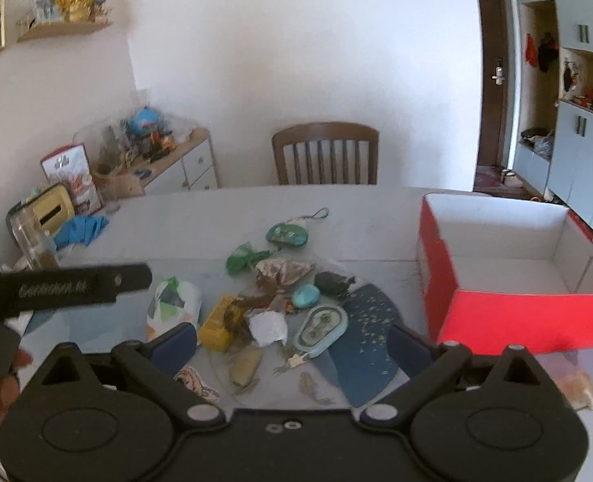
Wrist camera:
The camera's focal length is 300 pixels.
Determine whether the point at (148, 134) is positioned farther from the camera than the point at (304, 394). Yes or no?
Answer:
yes
What depth would a depth sensor at the camera report for the point at (475, 137) in inches? A rough figure will do.
Answer:
48 inches
Looking at this photo, what's the depth of the point at (335, 124) in inches? A rough figure will do.
Answer:
48 inches
Compare the depth of the point at (402, 9) and the point at (134, 284). Which is farther?
Answer:
the point at (402, 9)
